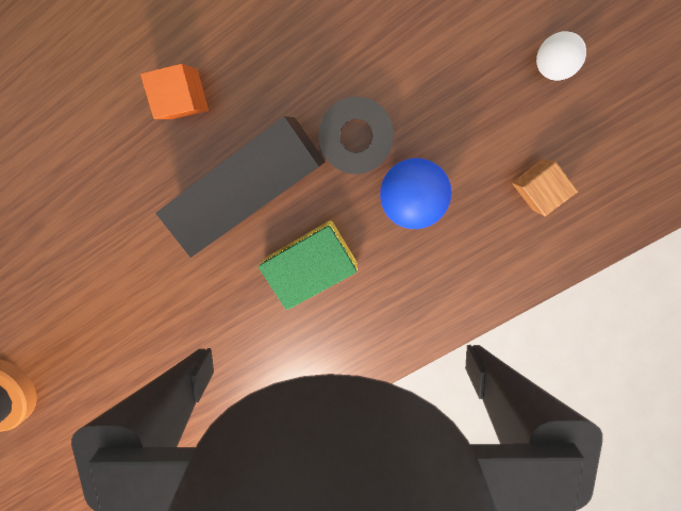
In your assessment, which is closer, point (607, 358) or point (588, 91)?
point (588, 91)

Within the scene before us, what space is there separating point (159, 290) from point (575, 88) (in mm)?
475

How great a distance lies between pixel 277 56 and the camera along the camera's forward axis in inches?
17.23

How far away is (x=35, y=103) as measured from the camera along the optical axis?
1.522 ft

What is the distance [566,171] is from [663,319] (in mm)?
1082

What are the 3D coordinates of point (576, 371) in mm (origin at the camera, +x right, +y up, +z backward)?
(681, -334, -1317)

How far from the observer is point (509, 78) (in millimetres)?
430

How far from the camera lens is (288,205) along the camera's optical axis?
0.477 m

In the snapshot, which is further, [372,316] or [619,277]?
[619,277]

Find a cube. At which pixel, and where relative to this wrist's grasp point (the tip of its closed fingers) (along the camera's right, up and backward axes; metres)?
[175, 92], offset (-0.150, 0.187, -0.243)

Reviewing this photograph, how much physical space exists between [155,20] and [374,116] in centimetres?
22.8

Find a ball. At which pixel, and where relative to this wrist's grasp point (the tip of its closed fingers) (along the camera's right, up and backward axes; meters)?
(415, 193), offset (0.066, 0.093, -0.229)

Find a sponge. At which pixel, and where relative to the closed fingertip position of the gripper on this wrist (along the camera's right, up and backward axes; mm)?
[309,265], offset (-31, 28, -290)

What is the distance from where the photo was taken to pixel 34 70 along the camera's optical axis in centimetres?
45.5

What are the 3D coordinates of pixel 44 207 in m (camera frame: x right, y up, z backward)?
(-0.321, 0.052, -0.493)

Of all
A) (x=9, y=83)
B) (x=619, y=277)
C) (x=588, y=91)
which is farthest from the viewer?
(x=619, y=277)

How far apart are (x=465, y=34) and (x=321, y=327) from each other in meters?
0.329

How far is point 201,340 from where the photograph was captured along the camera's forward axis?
52.6 centimetres

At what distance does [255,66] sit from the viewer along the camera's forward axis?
17.37 inches

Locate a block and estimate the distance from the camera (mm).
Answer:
(241,185), 412 mm

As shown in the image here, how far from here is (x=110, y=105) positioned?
460 millimetres
